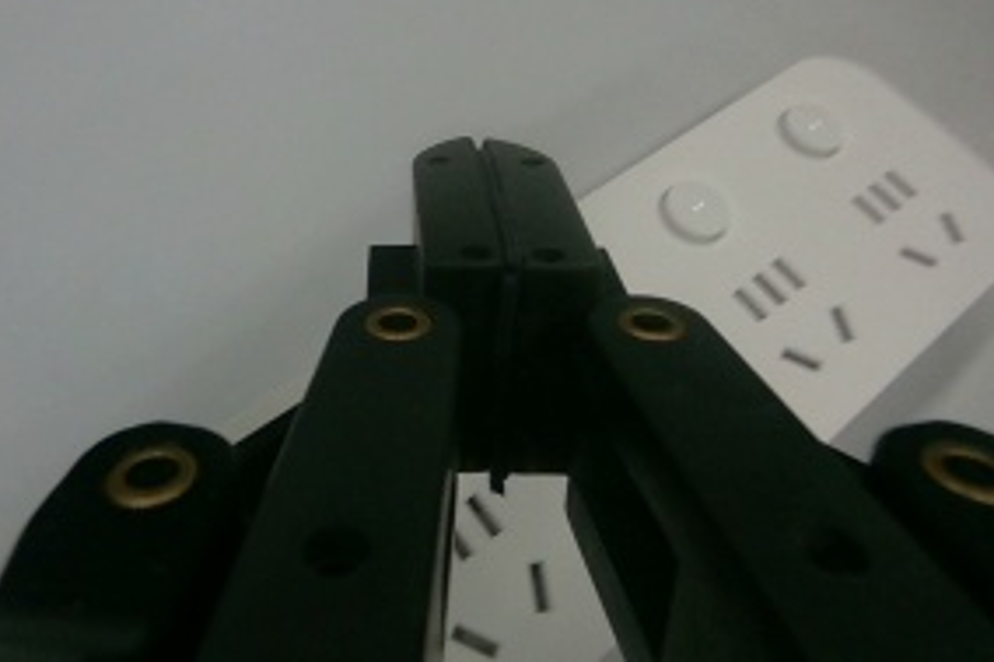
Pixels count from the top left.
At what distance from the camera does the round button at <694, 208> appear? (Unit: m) 0.166 m
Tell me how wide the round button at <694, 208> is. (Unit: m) 0.014 m
